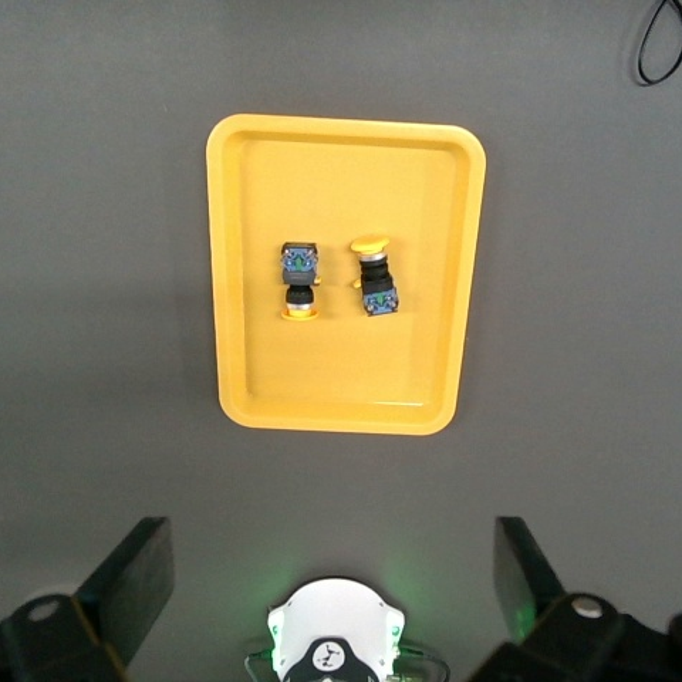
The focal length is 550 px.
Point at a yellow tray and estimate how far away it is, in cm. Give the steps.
Position in the image: (321, 181)
Opposite edges: (330, 429), (347, 122)
Span in the image = sqrt((347 - 330)^2 + (429 - 122)^2) = 307 px
Real span: about 33.1 cm
Distance from the camera = focal length * real span / span in the image = 550 * 33.1 / 307 = 59.3 cm
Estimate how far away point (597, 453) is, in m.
0.673
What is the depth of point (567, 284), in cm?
59.3
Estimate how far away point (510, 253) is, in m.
0.581
